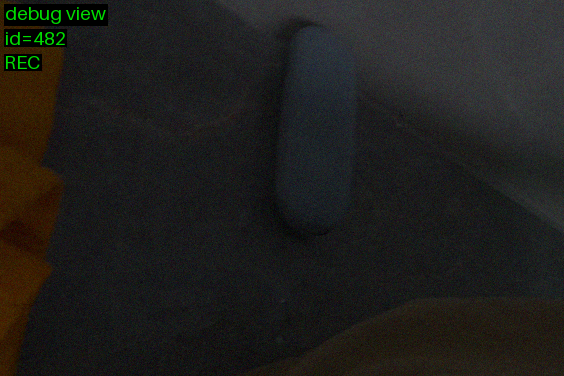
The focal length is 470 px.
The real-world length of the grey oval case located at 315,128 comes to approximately 6.4 inches.
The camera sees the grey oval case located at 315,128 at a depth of 13.7 inches.
